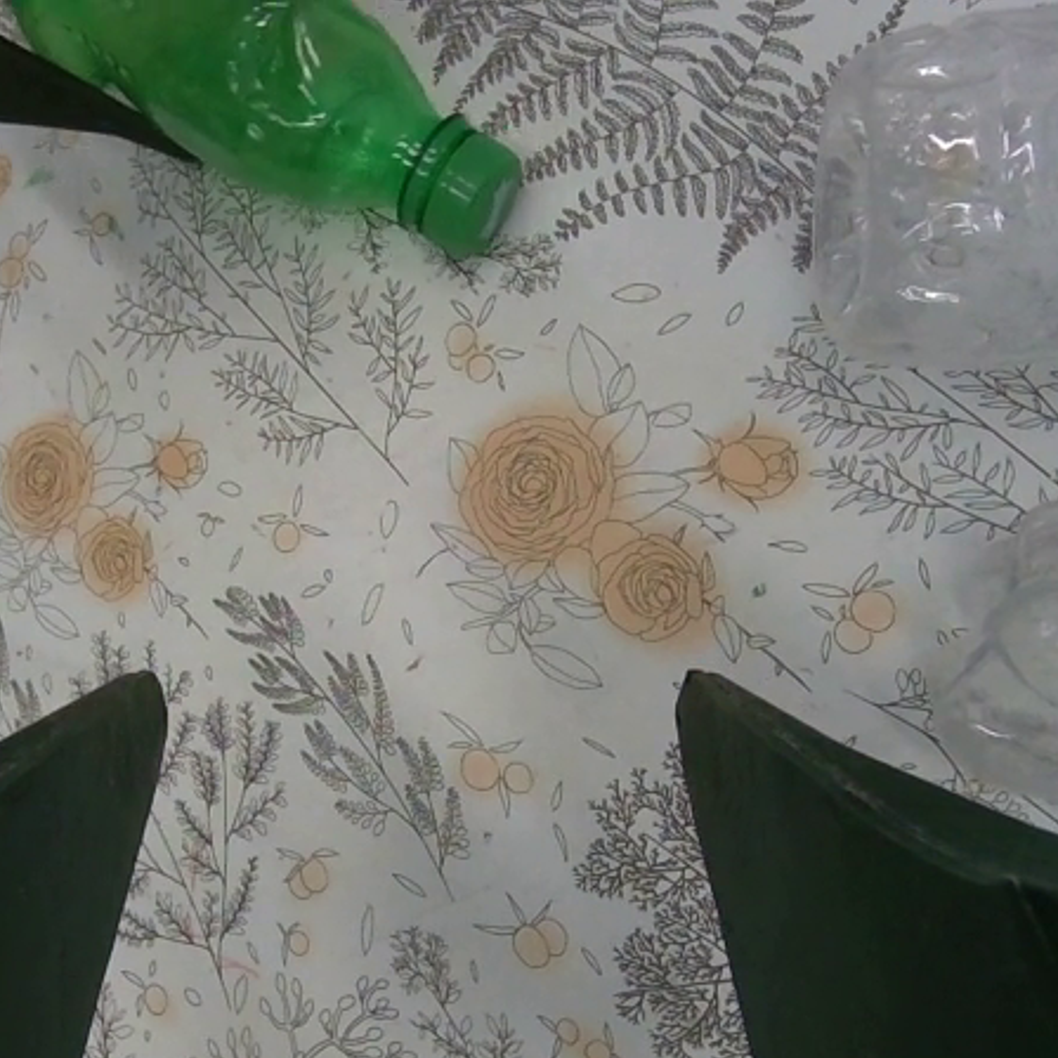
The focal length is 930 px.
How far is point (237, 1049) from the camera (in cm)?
27.3
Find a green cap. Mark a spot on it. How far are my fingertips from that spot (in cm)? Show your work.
Where the fingertips would meet: at (419, 694), depth ≈ 14.9 cm
Green cap: at (461, 187), depth ≈ 23.7 cm
Ahead = object depth - fingertip depth = 23.7 - 14.9 = 8.8 cm
Right of the fingertips ≈ 1.0 cm
Down from the fingertips ≈ -11.8 cm
Distance = √(ahead² + right² + down²) = √(8.8² + 1.0² + (-11.8)²) = 14.8 cm
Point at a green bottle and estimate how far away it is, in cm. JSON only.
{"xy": [289, 93], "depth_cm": 23.5}
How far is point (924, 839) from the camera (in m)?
0.081
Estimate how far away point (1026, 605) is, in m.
0.163
